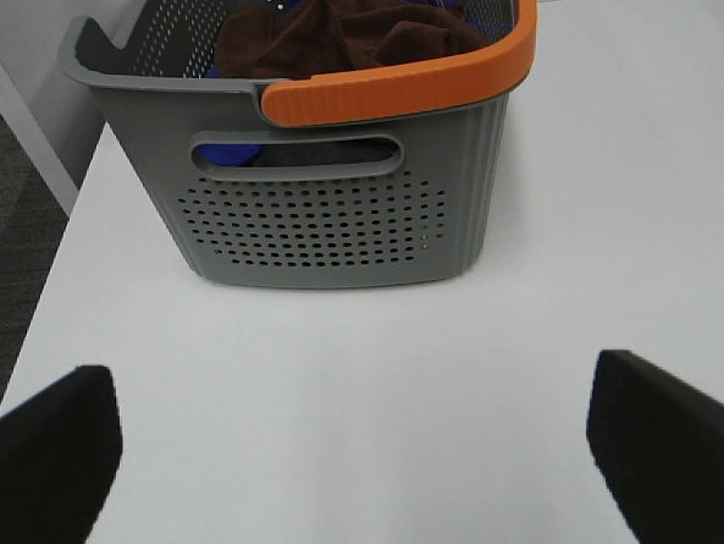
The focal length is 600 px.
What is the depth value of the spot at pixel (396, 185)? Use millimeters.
354

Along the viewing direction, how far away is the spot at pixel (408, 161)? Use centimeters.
33.9

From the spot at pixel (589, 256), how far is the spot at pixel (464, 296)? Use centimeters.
9.9

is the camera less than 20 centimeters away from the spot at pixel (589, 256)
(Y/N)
N

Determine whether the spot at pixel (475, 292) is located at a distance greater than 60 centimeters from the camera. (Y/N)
N

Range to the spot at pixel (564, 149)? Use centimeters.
52.5

